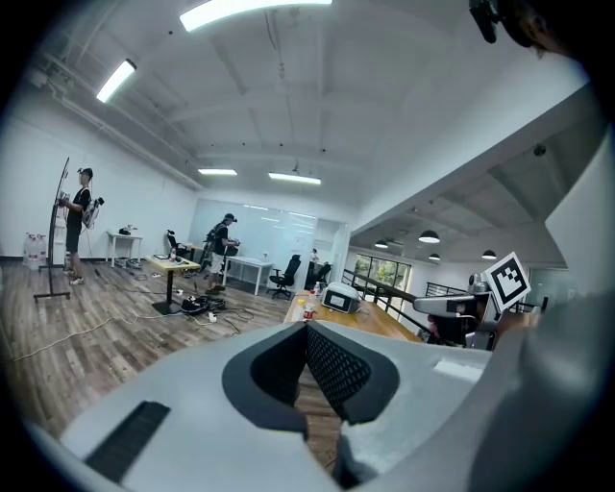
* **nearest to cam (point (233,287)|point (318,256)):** point (233,287)
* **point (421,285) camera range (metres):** 6.11
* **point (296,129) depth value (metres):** 2.69
